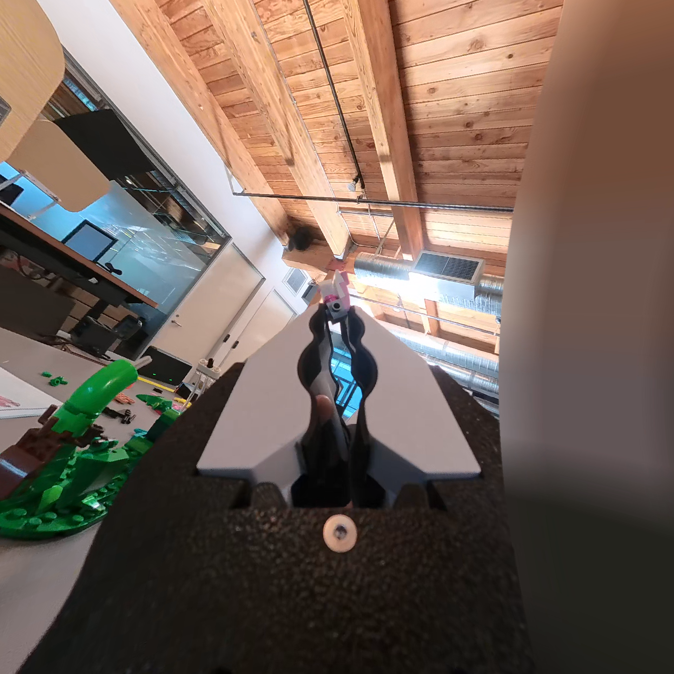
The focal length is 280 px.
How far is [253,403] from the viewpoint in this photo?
80mm

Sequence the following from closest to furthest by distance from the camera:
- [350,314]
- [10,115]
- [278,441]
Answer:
[278,441] → [350,314] → [10,115]

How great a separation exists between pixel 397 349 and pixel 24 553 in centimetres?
17.1

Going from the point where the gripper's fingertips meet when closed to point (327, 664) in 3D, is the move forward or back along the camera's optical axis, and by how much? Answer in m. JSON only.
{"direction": "back", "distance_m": 0.115}

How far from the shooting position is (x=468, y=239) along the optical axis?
3.448 m

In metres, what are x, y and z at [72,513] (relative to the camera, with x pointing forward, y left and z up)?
(0.142, 0.132, -0.088)

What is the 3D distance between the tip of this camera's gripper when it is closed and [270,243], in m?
5.176

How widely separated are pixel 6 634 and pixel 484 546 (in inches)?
5.80

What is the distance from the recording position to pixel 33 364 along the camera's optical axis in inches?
12.32

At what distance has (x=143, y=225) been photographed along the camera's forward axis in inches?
136.27

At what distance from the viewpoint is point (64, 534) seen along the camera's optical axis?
0.430 ft

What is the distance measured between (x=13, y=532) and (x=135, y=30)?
4477 mm

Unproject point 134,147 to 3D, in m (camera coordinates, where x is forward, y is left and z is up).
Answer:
(1.279, 0.914, 0.855)

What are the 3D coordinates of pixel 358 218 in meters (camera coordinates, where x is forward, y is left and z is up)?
(4.101, -0.313, 1.723)

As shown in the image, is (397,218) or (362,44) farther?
(397,218)

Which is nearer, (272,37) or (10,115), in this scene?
(10,115)

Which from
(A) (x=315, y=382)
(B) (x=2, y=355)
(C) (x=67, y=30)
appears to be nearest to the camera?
(A) (x=315, y=382)

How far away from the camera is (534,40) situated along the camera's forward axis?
1.795 metres

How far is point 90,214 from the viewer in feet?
10.000

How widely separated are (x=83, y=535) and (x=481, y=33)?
295.7 centimetres

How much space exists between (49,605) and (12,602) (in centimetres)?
1.1

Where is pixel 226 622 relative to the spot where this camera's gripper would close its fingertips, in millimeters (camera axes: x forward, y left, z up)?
(-112, 16, -56)

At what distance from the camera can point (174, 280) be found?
12.946 ft

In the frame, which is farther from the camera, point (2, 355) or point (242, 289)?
point (242, 289)

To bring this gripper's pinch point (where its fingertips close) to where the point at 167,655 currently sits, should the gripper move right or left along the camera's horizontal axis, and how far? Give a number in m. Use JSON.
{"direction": "left", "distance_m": 0.023}

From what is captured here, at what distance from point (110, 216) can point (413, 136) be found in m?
3.363

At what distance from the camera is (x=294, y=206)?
4.607 meters
